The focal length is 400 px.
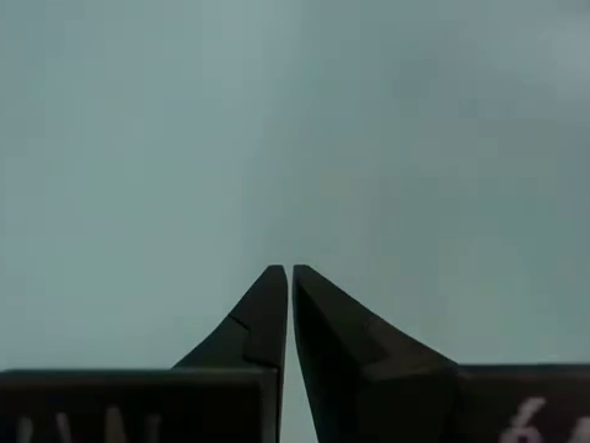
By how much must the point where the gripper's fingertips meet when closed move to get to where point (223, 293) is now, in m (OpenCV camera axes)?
(-0.051, 0.031, 0.164)

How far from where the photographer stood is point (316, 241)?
294 millimetres

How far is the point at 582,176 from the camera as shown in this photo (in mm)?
342

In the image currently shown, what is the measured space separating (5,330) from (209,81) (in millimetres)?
225

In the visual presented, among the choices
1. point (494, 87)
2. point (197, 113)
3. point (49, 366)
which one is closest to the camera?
point (49, 366)

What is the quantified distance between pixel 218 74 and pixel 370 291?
20.0 cm

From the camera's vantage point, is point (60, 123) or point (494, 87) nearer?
point (60, 123)

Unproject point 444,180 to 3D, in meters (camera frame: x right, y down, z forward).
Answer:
(0.115, -0.032, 0.321)

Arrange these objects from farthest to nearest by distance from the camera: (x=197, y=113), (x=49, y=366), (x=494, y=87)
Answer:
(x=494, y=87), (x=197, y=113), (x=49, y=366)

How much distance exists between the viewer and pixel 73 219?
10.45 inches

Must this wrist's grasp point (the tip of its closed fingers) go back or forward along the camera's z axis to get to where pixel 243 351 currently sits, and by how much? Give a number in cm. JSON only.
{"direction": "back", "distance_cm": 4.8}

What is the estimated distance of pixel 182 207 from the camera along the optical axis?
0.280 m

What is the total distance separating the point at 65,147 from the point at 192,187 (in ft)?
0.315

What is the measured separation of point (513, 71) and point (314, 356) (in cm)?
35.8

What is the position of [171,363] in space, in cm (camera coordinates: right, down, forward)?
(-8.2, 9.4, 25.9)

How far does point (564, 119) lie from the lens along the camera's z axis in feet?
1.149

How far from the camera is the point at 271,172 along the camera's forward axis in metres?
0.298

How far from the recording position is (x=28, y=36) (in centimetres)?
28.5

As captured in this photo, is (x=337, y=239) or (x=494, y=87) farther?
(x=494, y=87)

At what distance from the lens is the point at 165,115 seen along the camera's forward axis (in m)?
0.292

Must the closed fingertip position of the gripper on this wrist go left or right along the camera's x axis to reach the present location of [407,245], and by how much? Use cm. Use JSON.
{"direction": "right", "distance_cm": 8.2}

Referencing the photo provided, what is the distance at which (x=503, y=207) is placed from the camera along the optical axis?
1.067 feet

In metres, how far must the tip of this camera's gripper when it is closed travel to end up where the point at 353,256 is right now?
0.191

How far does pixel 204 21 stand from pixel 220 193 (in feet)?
0.468

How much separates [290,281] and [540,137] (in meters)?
0.248

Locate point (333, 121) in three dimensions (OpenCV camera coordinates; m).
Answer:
(0.029, -0.078, 0.315)
